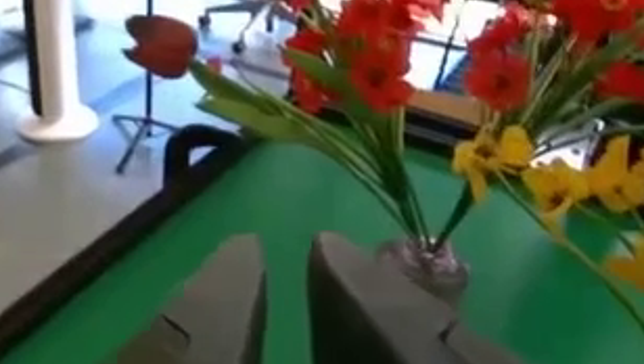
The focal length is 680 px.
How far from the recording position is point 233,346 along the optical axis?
67 millimetres

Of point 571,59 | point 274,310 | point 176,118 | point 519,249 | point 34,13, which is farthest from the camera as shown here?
point 176,118

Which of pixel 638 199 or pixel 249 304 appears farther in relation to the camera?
pixel 638 199

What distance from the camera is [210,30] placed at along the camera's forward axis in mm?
3246

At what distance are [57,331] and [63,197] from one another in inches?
64.30

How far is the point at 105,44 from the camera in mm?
3005

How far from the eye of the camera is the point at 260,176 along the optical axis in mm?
707

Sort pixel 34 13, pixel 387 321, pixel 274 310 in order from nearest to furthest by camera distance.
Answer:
pixel 387 321
pixel 274 310
pixel 34 13

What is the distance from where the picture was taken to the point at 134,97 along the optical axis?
2.618 meters

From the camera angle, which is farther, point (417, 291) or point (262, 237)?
point (262, 237)

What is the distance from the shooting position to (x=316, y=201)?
2.241 ft

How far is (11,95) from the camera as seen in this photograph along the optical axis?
8.222ft

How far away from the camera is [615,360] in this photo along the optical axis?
557mm

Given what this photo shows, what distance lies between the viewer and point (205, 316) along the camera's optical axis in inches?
2.87

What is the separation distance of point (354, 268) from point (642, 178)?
0.213m

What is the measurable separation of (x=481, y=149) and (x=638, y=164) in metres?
0.056

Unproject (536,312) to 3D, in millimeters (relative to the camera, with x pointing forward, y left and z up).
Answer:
(591, -172, -106)

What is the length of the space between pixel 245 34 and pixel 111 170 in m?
1.180

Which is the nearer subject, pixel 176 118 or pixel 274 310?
pixel 274 310

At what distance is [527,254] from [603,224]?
10.9cm

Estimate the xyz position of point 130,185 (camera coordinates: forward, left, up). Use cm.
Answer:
(211.3, 61.5, -1.0)

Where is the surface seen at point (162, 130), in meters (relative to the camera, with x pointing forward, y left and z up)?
(2.422, 0.588, 0.188)

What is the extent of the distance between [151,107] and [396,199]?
2204mm
